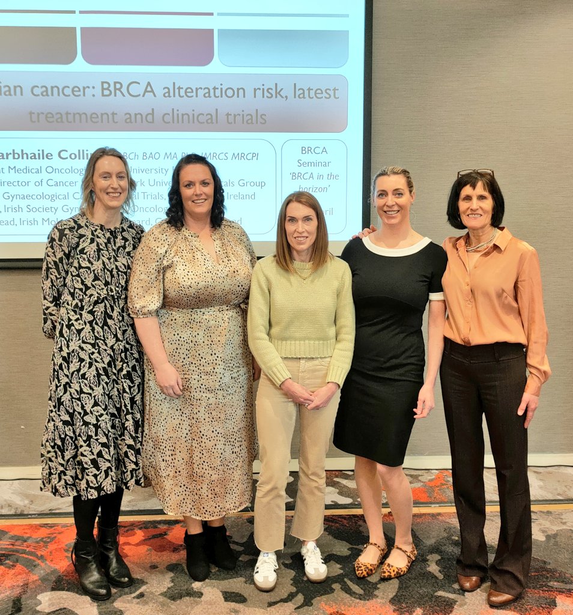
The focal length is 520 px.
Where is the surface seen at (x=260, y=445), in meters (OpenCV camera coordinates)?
(-0.09, 0.51, 1.91)

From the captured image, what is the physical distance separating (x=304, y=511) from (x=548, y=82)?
252 centimetres

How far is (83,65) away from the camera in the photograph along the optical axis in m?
2.59

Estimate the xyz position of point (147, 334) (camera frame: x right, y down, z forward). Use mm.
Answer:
(-489, 96, 1833)

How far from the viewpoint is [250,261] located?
79.2 inches

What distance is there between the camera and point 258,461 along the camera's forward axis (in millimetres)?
2990

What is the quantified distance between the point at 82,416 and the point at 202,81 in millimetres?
1768

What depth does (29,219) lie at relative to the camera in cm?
266

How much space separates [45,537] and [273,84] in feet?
7.87

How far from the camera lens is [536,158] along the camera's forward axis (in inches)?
112

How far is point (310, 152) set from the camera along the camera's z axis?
274 centimetres

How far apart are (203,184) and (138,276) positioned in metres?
0.40

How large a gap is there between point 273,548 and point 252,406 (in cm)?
53

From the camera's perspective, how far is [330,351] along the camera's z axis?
1892 millimetres

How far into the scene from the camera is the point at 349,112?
2.73 metres

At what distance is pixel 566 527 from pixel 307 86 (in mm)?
2444

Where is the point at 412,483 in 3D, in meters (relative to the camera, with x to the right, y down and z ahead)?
(0.67, 0.94, 2.79)

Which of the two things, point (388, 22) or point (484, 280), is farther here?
point (388, 22)

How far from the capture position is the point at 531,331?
1.76 metres

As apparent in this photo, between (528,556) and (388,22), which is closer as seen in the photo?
(528,556)

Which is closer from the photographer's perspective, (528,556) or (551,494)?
(528,556)
